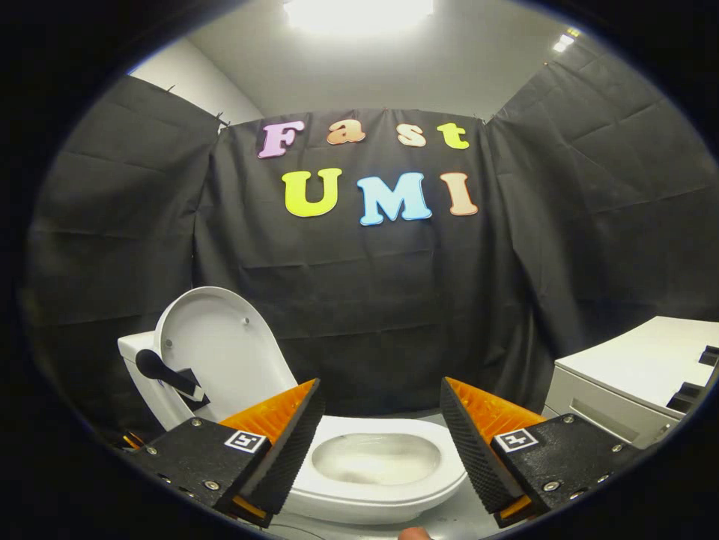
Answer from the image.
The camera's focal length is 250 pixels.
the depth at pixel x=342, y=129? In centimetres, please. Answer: 147.4 centimetres.
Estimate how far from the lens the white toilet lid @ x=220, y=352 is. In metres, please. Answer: 0.409 metres.
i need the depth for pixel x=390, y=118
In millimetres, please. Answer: 1459 millimetres.
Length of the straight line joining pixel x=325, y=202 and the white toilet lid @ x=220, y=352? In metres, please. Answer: 1.090 metres.
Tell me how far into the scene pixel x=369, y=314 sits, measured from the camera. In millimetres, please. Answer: 1156 millimetres.
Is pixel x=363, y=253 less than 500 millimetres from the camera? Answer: No.
